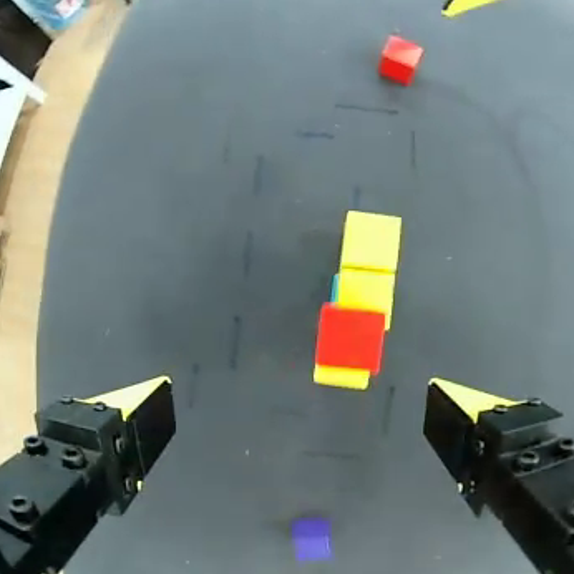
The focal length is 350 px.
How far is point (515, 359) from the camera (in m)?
0.26
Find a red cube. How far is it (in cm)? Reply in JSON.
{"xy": [402, 57], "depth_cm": 26.3}
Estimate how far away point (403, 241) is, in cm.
27.7
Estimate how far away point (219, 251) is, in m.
0.28
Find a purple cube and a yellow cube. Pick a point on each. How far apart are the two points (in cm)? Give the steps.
Purple cube: pixel (309, 530), depth ≈ 23.5 cm
Yellow cube: pixel (372, 233), depth ≈ 19.0 cm
Offset in the image plane ≈ 25.3 cm
Depth offset = 23.5 − 19.0 = 4.5 cm
Distance = √(offset in the image plane² + depth offset²) = √(25.3² + 4.5²) = 25.7 cm
